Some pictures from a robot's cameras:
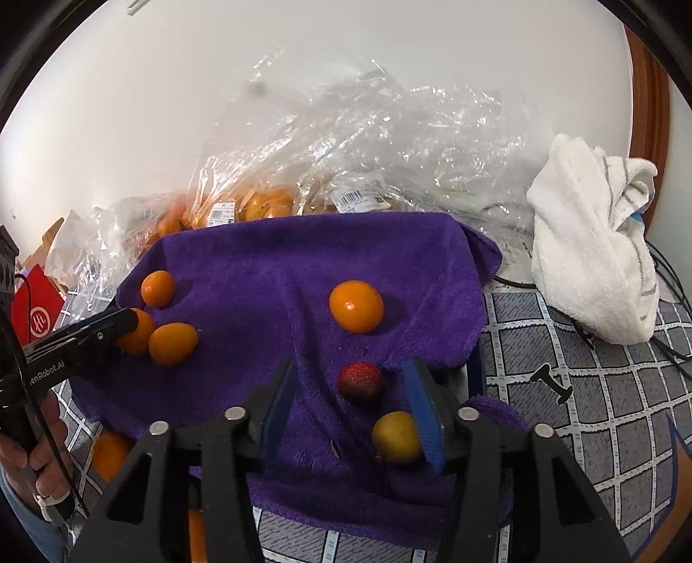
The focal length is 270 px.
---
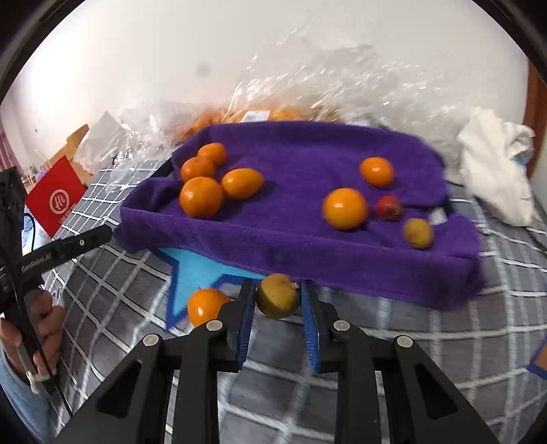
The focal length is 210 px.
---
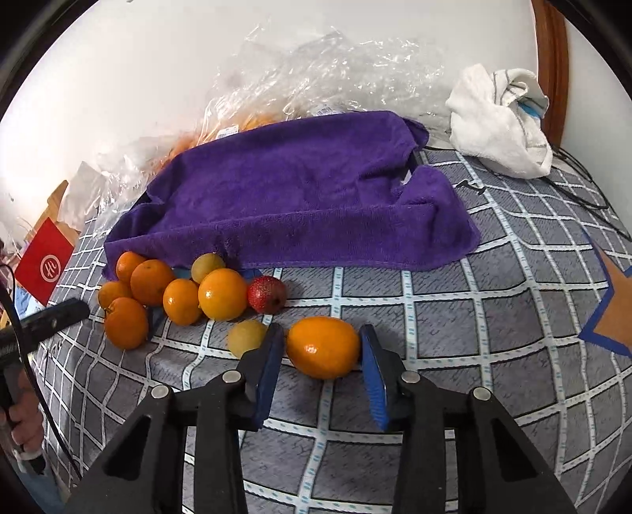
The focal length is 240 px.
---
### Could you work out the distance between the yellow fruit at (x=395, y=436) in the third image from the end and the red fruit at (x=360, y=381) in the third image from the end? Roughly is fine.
4 cm

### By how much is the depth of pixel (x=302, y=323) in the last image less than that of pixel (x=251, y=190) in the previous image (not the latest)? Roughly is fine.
9 cm

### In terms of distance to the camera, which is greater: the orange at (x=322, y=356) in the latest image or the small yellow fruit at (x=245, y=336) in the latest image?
the small yellow fruit

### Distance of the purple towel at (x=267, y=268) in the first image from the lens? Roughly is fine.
24 cm

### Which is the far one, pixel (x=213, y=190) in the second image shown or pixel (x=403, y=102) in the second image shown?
pixel (x=403, y=102) in the second image shown

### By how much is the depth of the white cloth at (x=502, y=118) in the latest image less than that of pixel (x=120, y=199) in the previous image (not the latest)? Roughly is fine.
11 cm

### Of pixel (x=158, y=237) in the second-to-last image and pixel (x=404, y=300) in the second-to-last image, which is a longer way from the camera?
pixel (x=158, y=237) in the second-to-last image

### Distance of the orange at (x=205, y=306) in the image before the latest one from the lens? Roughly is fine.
12 cm

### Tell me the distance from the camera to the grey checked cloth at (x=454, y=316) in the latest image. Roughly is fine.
12 cm

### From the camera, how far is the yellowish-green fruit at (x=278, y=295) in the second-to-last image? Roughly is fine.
11 cm

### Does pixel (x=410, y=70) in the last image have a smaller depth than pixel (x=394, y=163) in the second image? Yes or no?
no

